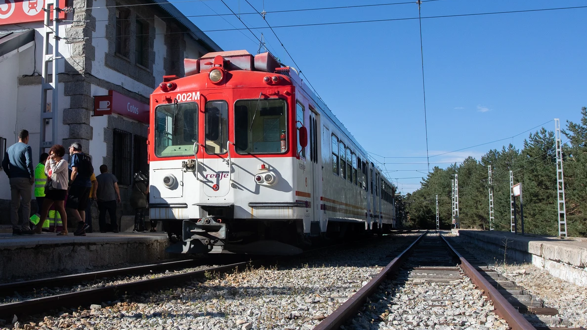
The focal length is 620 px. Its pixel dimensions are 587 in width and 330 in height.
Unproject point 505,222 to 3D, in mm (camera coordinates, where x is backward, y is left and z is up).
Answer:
(-72591, -23654, -6400)

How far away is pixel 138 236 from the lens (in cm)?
1227

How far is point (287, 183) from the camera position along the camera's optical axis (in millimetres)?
9433

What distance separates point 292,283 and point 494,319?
2.96 meters

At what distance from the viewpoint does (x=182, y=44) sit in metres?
22.3

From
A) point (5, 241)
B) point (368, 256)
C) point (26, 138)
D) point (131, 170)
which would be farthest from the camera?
point (131, 170)

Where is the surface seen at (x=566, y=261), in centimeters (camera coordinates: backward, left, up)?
(-891, -370, -132)

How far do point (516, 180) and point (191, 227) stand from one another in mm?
74894

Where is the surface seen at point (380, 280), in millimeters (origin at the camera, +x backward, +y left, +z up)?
(-7458, -1002, -1351)

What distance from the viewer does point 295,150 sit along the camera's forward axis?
959 centimetres

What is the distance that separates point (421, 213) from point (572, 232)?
34048 mm

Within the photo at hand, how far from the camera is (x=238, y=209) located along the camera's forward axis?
31.3 ft

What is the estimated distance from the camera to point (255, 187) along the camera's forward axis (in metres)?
9.53

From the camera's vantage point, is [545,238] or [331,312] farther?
[545,238]

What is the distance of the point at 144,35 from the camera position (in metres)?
19.4

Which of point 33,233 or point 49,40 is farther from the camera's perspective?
point 49,40

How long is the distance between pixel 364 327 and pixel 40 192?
7924mm

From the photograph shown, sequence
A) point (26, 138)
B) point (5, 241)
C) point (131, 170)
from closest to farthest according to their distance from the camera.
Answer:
point (5, 241), point (26, 138), point (131, 170)

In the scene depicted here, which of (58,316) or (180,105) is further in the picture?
(180,105)

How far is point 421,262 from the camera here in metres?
12.4

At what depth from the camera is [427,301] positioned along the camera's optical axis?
6468 mm

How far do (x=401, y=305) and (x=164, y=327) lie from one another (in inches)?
97.8

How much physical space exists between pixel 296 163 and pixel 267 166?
45 centimetres
